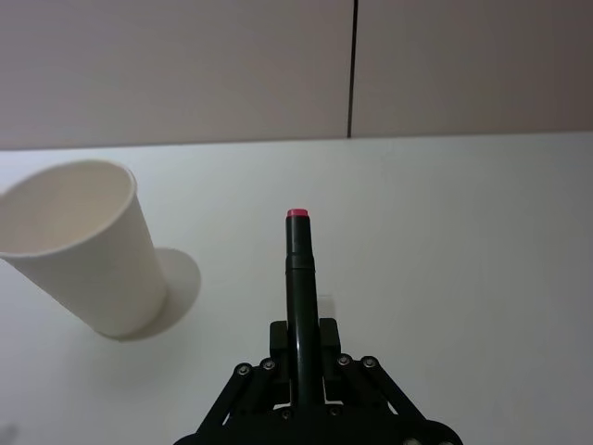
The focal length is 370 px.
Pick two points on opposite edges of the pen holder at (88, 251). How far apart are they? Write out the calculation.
True span ≈ 12.3 cm
Edges: (51, 167), (105, 334)
Span in pixels = √((105 − 51)² + (334 − 167)²) = 176 px
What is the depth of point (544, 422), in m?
0.222
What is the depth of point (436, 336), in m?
0.265
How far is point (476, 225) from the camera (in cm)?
33.9
